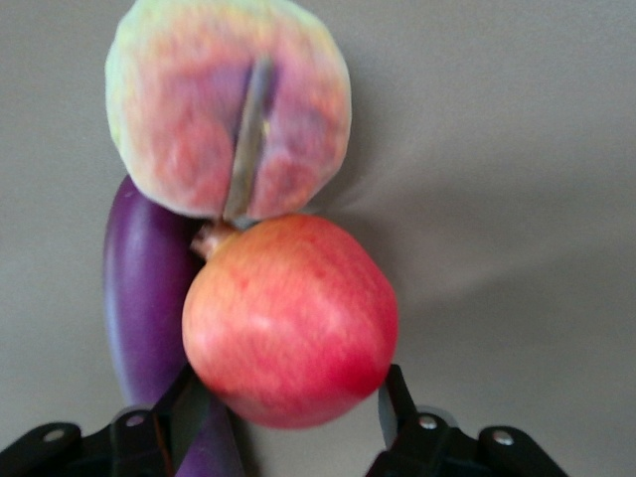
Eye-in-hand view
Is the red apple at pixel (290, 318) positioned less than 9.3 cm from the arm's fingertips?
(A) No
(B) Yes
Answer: B
